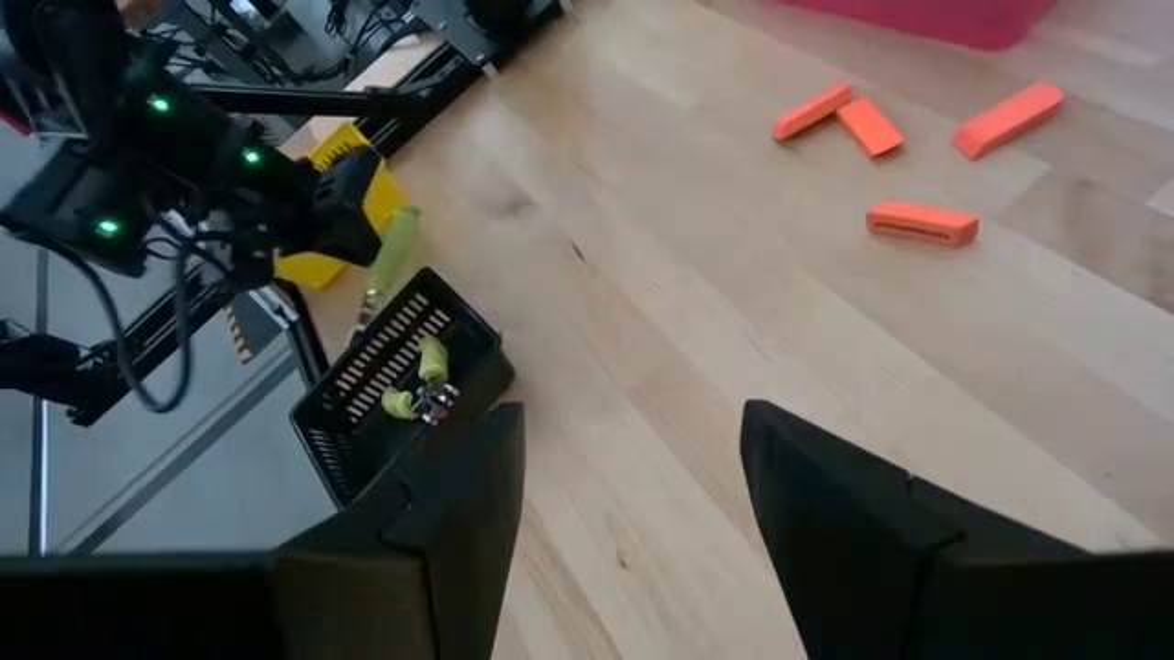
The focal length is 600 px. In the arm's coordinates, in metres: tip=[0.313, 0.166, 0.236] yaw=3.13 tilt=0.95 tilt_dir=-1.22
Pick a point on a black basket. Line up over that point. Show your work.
Black basket: at (356, 439)
Where the gripper would land: (816, 571)
Error right in the image: about -0.325 m
Error up in the image: about 0.112 m
Image right, in the arm's axes = (cos(yaw), sin(yaw)) = (cos(3.13), sin(3.13)) = (-1.000, 0.012)
Image up, in the arm's axes = (-sin(yaw), cos(yaw)) = (-0.012, -1.000)
Move = error right * image right + error up * image up = -0.325 * (-1.000, 0.012) + 0.112 * (-0.012, -1.000) = (0.324, -0.116) m
New position = tip + move = (0.313, 0.166) + (0.324, -0.116) = (0.637, 0.050) m
Length of the move = sqrt(0.324^2 + (-0.116)^2) = 0.344 m
Lined up before moving (within 0.02 m)? 0.344 >= 0.02, so no
